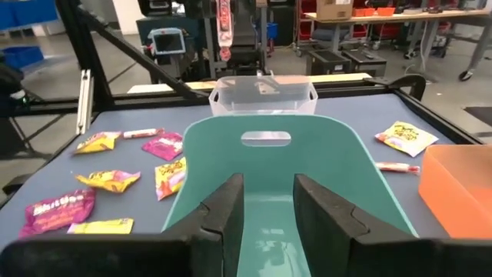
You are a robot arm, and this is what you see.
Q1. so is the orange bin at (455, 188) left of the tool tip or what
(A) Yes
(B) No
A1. B

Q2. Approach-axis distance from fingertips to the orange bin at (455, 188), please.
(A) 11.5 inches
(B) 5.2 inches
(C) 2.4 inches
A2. B

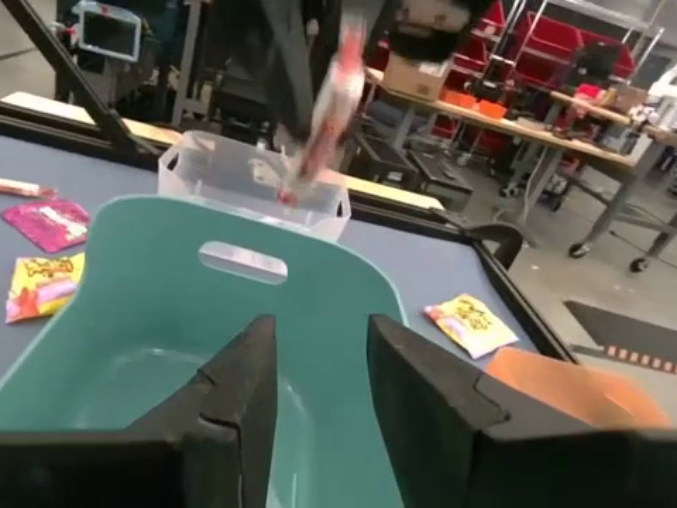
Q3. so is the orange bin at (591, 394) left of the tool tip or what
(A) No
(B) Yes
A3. A

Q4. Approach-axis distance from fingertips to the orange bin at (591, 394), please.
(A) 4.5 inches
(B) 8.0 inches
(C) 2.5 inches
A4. B

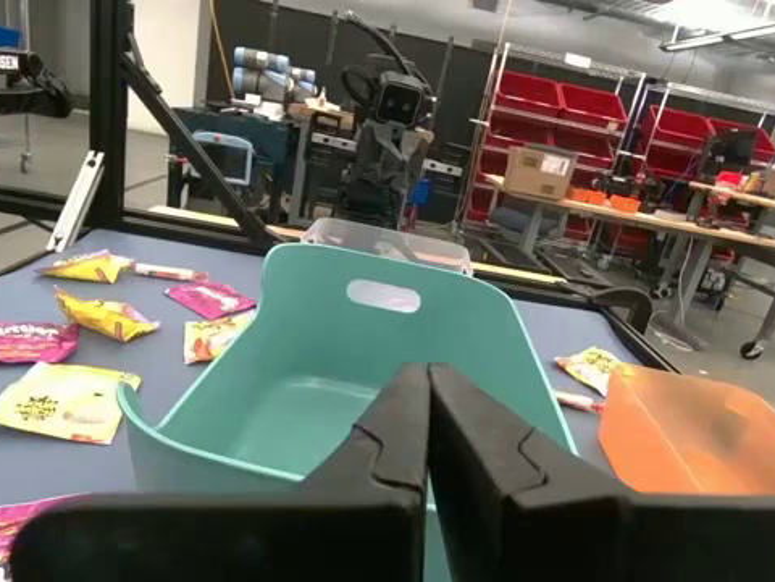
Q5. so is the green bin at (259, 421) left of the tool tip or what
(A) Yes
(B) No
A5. A

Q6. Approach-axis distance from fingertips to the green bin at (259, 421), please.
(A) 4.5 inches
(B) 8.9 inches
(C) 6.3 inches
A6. B

